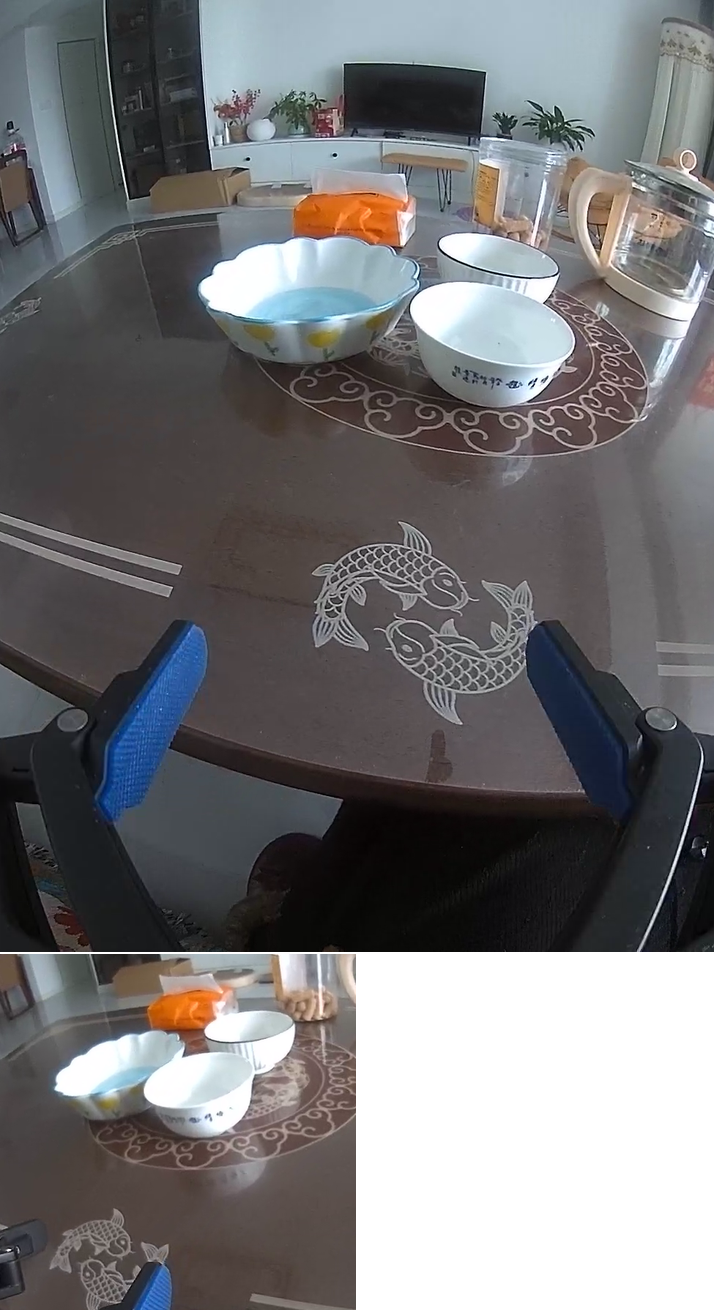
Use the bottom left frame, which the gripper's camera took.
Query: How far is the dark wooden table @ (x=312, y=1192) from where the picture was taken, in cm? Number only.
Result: 29.9
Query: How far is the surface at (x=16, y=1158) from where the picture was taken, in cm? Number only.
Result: 47.5
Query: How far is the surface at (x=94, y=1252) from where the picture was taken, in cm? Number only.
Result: 31.2
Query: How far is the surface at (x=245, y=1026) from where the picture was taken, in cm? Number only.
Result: 51.1
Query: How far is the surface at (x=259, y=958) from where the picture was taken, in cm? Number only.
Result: 283.3
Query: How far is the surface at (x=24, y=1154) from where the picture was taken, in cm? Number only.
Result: 47.7
